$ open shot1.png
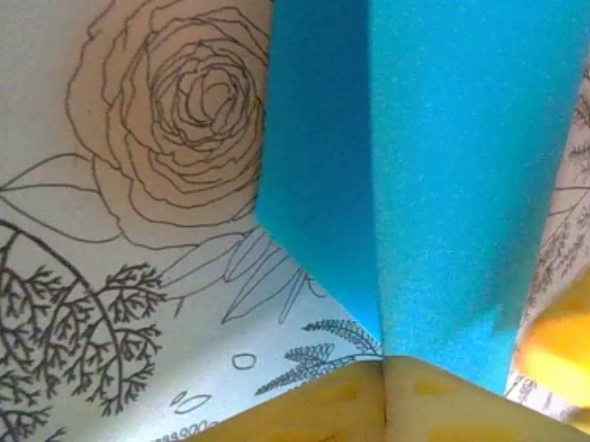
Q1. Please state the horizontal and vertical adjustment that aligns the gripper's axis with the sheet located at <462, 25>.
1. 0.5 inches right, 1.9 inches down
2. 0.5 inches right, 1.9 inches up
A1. 2.

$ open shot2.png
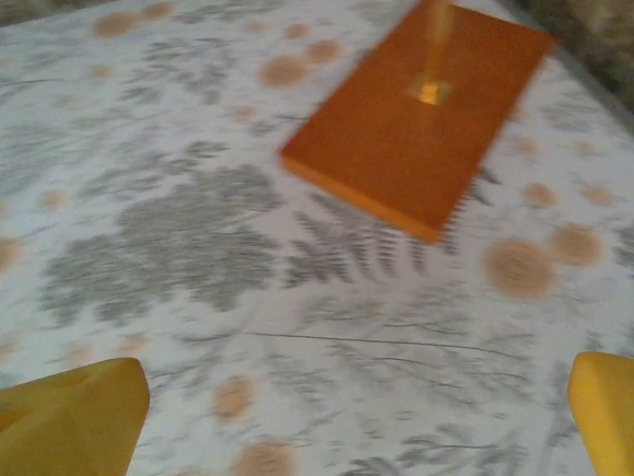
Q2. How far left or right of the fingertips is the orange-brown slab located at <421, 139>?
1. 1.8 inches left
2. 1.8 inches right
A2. 2.

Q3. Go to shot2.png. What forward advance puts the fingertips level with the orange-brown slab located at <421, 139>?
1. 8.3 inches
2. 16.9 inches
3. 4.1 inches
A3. 1.

